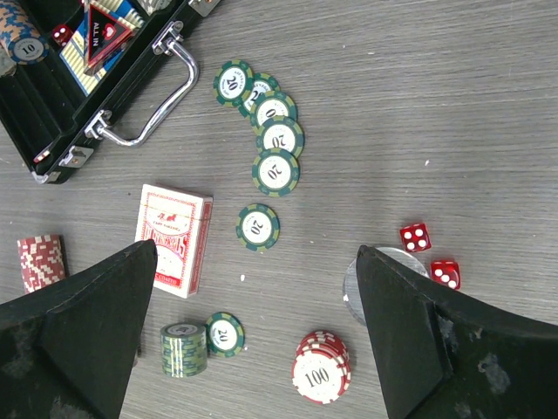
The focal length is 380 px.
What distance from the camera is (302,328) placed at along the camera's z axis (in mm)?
310

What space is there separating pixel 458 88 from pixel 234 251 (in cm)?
21.3

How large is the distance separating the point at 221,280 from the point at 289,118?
15.2 centimetres

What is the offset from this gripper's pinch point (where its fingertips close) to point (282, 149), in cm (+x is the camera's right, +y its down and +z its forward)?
(1.3, -6.5, 15.4)

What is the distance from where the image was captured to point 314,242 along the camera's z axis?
304mm

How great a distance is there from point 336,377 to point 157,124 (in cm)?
26.6

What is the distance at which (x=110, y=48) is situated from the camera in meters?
0.33

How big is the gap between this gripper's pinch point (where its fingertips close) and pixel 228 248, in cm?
18.6

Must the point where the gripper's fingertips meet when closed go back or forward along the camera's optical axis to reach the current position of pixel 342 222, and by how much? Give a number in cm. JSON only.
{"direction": "forward", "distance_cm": 14.6}

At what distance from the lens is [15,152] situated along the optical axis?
43.0 centimetres

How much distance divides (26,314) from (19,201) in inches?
17.31

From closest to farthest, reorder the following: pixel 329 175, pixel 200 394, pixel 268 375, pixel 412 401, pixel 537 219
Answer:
pixel 412 401 → pixel 537 219 → pixel 329 175 → pixel 268 375 → pixel 200 394

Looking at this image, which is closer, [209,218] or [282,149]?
[282,149]

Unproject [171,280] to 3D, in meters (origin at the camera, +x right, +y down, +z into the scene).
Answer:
(-0.097, 0.064, 0.333)

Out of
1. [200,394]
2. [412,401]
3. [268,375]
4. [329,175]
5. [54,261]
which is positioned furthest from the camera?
[54,261]

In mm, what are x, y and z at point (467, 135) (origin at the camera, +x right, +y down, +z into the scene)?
(129, -50, 263)

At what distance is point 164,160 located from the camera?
35.3cm

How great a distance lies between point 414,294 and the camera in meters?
0.10

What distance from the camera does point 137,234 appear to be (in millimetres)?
345

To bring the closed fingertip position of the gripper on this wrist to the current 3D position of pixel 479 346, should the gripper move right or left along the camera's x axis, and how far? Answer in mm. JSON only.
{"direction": "right", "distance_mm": 46}

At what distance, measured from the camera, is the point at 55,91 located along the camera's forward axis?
38.6 cm

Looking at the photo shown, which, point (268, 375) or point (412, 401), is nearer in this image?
point (412, 401)

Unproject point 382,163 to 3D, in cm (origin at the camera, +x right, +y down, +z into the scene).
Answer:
(7.6, -3.4, 28.3)

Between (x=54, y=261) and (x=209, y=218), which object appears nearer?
(x=209, y=218)

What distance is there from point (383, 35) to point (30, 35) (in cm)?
34.0

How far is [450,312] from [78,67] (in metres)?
0.38

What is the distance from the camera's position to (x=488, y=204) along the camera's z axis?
26.0 cm
